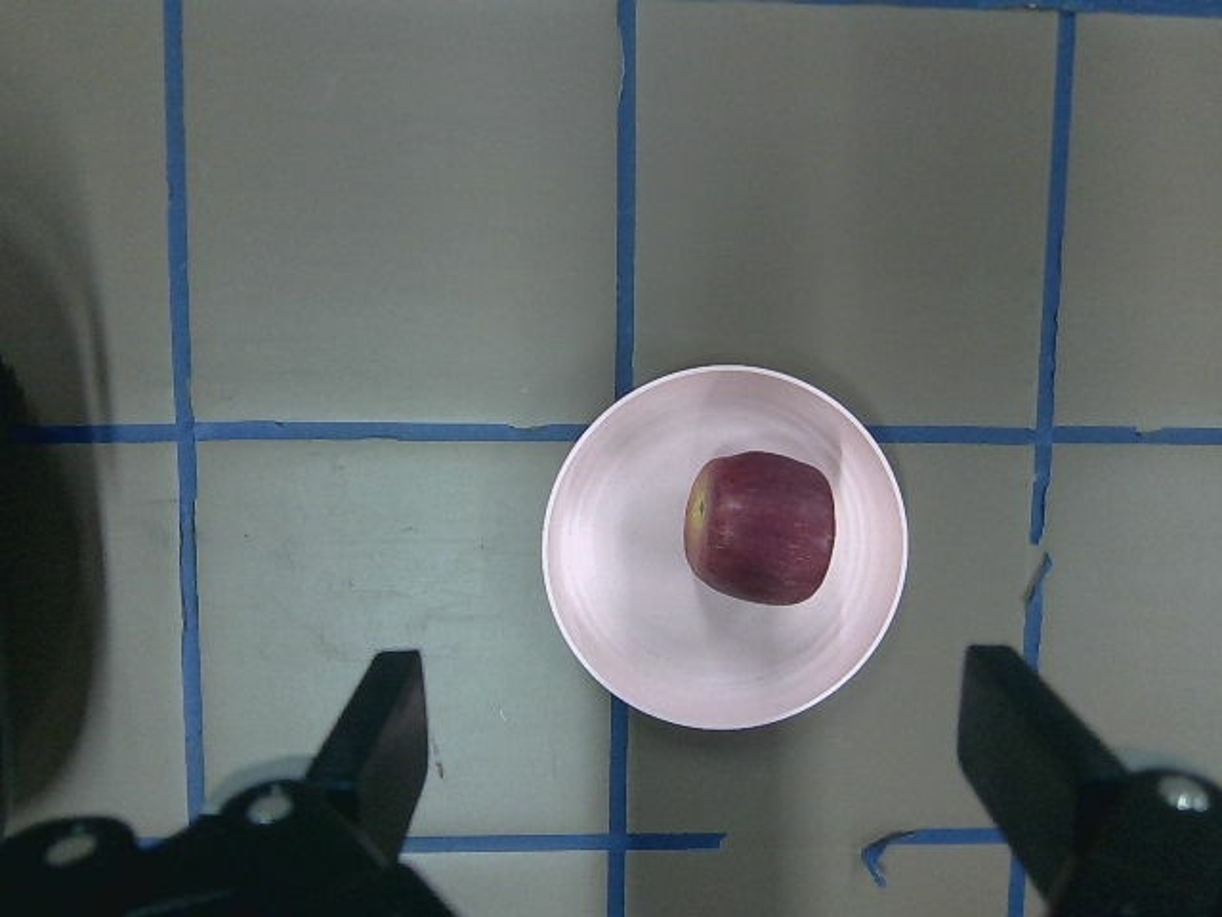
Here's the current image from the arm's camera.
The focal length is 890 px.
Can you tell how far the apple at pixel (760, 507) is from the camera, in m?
About 0.421 m.
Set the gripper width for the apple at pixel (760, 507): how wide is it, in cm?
Around 7.7 cm across.
